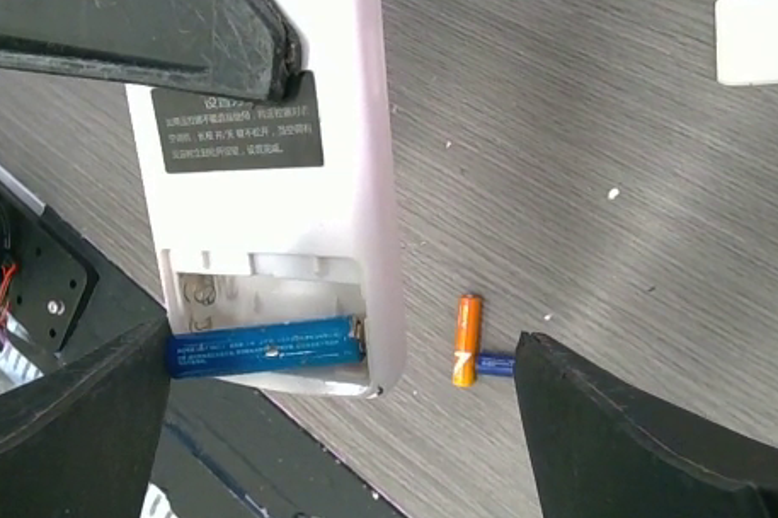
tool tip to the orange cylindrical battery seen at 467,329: 17 cm
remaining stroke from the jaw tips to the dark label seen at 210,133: 2 cm
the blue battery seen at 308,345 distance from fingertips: 2 cm
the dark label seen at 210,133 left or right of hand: Left
